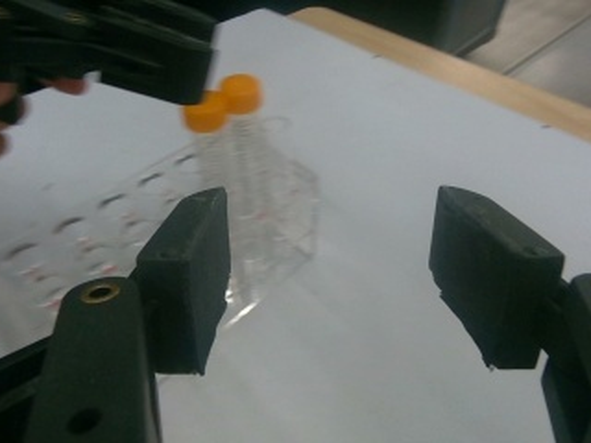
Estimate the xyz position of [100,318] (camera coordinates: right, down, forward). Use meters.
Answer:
(-0.031, 0.015, 0.064)

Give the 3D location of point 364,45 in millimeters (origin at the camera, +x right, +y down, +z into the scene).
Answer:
(92, -234, 529)

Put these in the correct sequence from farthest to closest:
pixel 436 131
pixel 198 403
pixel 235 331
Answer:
pixel 436 131
pixel 235 331
pixel 198 403

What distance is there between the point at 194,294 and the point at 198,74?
106mm

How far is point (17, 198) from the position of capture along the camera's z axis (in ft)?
1.034

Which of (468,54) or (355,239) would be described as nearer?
(355,239)

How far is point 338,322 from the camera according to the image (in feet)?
0.798

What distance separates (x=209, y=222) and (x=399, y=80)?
0.398 metres

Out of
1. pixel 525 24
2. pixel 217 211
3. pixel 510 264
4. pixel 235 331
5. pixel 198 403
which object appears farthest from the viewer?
pixel 525 24

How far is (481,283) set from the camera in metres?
0.082

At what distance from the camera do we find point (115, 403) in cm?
5.0

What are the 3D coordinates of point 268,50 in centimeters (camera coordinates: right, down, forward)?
(-3.2, -20.3, 47.7)

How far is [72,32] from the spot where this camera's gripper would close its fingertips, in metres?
0.108

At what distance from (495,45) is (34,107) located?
2158 millimetres

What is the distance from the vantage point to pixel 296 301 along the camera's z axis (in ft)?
0.829

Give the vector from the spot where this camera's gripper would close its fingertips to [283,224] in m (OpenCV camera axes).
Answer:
(-0.017, -0.005, 0.109)

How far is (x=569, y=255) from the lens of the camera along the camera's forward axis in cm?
27.3

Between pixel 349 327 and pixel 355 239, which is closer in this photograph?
pixel 349 327

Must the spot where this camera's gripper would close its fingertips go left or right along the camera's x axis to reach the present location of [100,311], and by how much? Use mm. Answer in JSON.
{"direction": "left", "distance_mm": 42}

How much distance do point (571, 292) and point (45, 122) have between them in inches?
17.19

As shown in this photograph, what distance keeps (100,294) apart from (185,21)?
146mm

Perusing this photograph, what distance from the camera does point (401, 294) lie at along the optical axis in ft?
0.836

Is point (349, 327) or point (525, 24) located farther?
point (525, 24)

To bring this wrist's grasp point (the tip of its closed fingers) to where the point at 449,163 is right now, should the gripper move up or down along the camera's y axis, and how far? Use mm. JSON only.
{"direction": "up", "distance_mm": 56}

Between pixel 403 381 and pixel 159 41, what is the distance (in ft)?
0.658

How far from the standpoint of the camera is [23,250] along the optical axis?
0.642 ft

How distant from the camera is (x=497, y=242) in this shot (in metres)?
0.076
